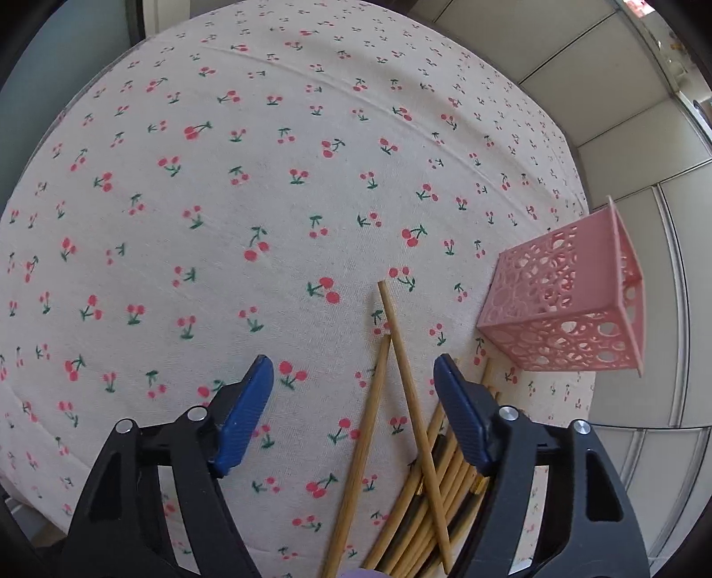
how far behind the spot at (219, 359), depth-wise, is the spot at (350, 114)?
A. 9.7 centimeters
B. 2.5 centimeters
C. 4.9 centimeters
D. 19.1 centimeters
C
How far back from the lens is the spot at (484, 167)?
A. 10.7 centimeters
B. 3.0 centimeters
C. 20.4 centimeters
D. 5.7 centimeters
C
What's the range from the camera to the spot at (434, 338)?
A. 15.8 centimeters
B. 5.6 centimeters
C. 9.4 centimeters
D. 3.4 centimeters
A
